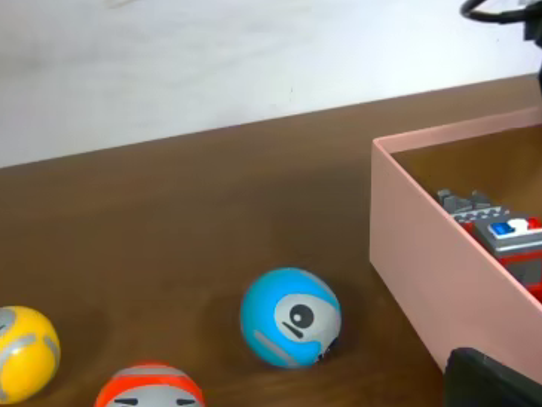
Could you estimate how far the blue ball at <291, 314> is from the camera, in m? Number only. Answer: 0.264
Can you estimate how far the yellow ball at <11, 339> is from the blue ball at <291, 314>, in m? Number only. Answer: 0.162
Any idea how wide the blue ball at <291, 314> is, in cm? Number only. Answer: 5.6
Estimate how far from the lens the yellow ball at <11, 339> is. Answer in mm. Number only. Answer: 278
